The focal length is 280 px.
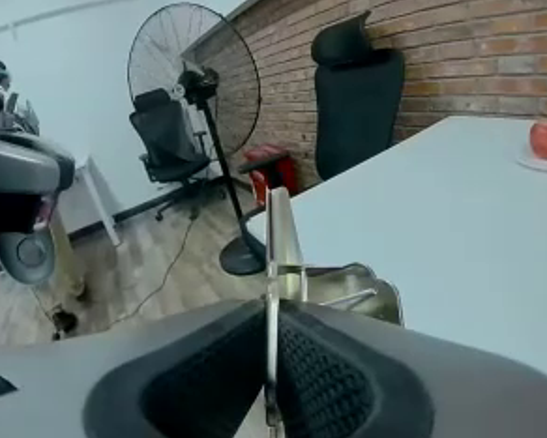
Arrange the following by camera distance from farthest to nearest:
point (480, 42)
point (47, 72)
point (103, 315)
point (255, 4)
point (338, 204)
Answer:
point (47, 72) → point (103, 315) → point (255, 4) → point (480, 42) → point (338, 204)

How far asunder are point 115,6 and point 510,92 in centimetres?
318.6

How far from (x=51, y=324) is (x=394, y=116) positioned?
2.231 m

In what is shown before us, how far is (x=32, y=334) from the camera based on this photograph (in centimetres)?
148.8

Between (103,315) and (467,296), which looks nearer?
(467,296)

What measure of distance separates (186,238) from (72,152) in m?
1.521

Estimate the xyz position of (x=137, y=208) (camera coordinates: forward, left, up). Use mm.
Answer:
(2856, 1447, 79)

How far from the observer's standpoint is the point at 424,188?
1.642ft

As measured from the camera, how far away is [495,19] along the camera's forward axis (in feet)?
1.872

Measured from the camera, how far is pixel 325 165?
4.180 ft

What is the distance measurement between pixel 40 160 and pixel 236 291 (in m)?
1.470

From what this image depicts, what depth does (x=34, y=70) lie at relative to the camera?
1954 millimetres

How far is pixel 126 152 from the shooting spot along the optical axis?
2629 millimetres

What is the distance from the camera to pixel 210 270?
5.847 ft

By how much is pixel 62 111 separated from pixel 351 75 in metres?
2.693

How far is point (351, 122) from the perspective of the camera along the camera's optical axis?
1.050 metres

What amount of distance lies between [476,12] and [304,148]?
1180 mm

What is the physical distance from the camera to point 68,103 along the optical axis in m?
2.216

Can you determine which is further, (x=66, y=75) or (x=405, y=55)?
(x=66, y=75)

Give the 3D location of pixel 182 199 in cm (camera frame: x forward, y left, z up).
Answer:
(285.2, 94.1, 18.9)

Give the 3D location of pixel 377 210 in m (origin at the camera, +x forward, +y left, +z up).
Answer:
(0.480, -0.181, 0.012)

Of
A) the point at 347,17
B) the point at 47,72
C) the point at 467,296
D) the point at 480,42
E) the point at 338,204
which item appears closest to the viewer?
the point at 467,296

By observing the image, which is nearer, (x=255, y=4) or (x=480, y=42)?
(x=480, y=42)
